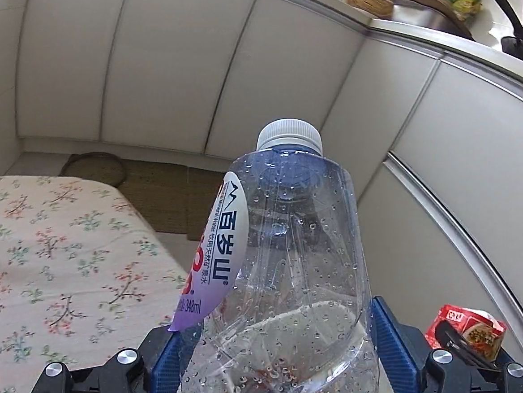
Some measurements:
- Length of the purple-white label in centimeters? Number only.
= 4.9
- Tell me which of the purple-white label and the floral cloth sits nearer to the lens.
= purple-white label
